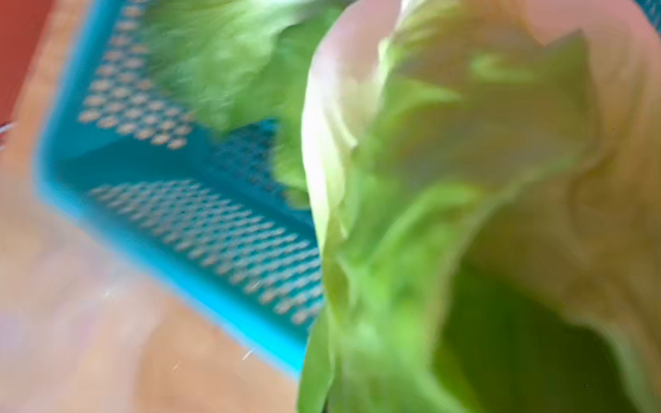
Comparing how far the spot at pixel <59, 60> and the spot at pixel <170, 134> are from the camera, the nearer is the spot at pixel <170, 134>.
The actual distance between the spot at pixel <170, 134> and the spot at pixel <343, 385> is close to 35.0 cm.
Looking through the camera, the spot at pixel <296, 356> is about 23.4 cm away.
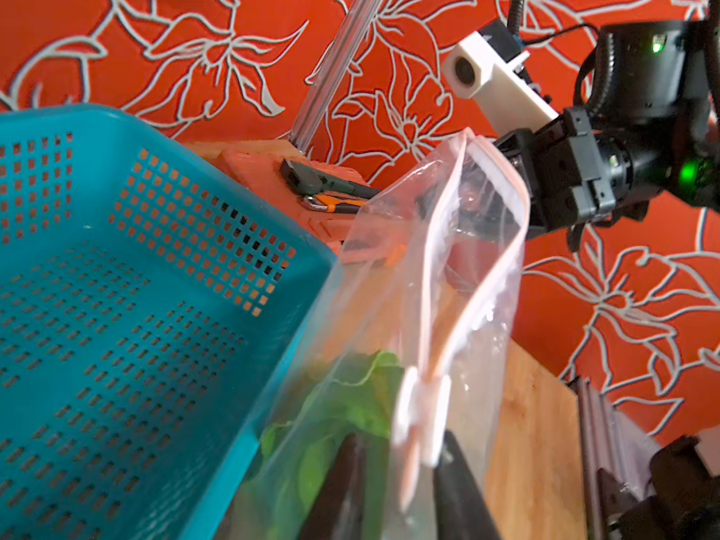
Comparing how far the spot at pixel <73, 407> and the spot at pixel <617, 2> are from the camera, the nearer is the spot at pixel <73, 407>.
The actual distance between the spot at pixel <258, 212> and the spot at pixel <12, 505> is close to 23.7 cm.
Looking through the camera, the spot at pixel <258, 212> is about 38.2 cm away.
